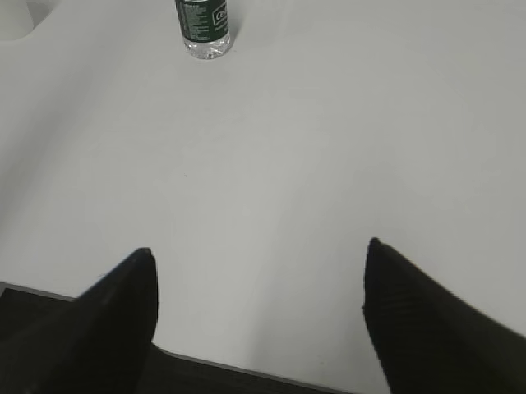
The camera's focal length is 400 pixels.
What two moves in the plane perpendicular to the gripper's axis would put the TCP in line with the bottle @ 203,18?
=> left by 58 millimetres / up by 52 millimetres
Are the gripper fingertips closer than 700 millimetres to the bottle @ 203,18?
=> yep
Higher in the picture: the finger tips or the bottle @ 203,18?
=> the bottle @ 203,18
